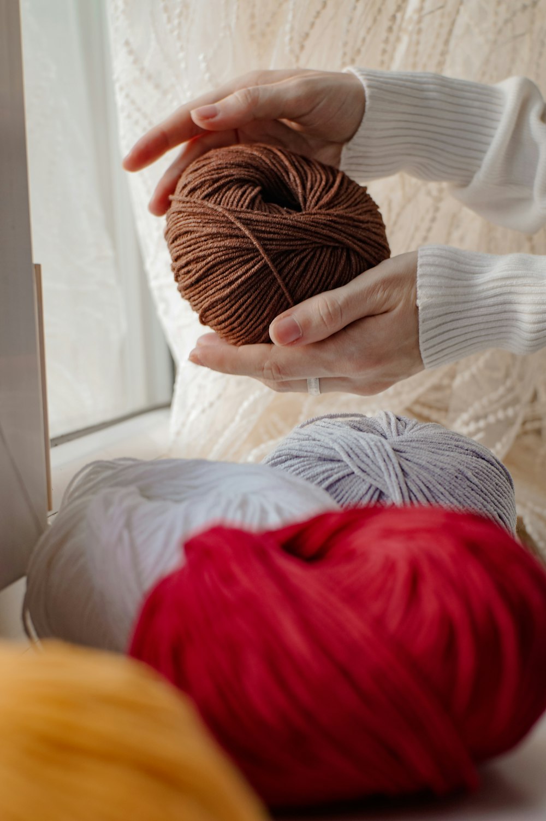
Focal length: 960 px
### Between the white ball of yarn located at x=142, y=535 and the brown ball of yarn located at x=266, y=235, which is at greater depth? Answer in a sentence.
The farther one is the brown ball of yarn.

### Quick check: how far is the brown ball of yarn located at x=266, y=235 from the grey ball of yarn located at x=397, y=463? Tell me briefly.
Around 0.142 m.

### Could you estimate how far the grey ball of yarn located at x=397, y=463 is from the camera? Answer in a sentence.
The camera is 0.444 m from the grey ball of yarn located at x=397, y=463.

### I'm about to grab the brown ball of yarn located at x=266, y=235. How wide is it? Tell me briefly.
Something like 0.115 m.

